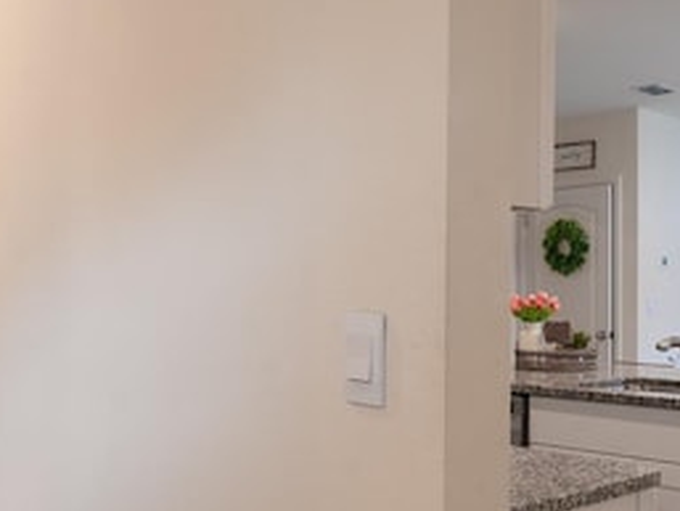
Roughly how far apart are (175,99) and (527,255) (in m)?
5.66

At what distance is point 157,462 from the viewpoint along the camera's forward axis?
5.05 feet

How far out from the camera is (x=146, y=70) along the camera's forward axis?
1.62m

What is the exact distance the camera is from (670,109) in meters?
6.25

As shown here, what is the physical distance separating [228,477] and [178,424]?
0.56 ft

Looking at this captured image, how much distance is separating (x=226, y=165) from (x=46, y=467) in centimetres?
90

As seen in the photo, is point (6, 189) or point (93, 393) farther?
point (6, 189)

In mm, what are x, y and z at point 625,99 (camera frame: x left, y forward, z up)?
(-1973, 5946, 1071)

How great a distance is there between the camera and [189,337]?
147 cm

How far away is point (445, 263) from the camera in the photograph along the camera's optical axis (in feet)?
3.40

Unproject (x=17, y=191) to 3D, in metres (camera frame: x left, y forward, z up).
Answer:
(0.73, 2.07, 0.14)

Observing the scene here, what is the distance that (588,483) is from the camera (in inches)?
57.6

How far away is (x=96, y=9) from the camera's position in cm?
180

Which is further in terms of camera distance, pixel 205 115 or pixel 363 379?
pixel 205 115

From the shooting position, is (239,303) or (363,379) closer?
(363,379)

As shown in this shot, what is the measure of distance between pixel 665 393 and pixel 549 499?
1.86m

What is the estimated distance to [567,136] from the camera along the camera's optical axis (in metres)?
6.69

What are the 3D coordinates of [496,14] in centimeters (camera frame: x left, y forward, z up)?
(-19, 108, 30)

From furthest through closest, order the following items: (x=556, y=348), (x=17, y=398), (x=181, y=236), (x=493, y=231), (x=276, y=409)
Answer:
(x=556, y=348) → (x=17, y=398) → (x=181, y=236) → (x=276, y=409) → (x=493, y=231)

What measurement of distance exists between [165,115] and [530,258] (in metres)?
5.63

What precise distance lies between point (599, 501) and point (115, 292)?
95 cm

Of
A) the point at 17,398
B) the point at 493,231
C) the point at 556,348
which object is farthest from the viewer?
the point at 556,348

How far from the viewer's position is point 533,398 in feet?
10.5
